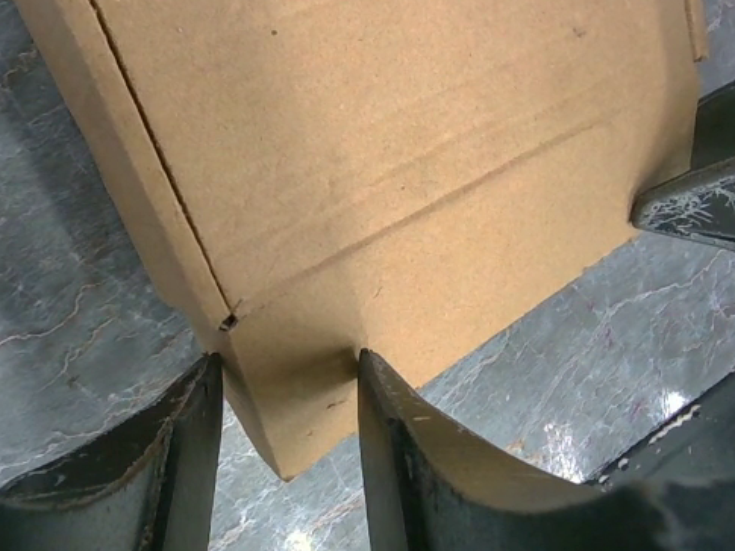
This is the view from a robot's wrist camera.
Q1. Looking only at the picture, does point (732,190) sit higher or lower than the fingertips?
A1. Higher.

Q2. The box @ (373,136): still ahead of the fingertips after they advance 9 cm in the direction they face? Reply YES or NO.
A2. NO.

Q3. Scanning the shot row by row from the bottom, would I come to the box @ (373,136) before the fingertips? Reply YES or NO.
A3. NO.

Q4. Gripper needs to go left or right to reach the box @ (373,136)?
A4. right

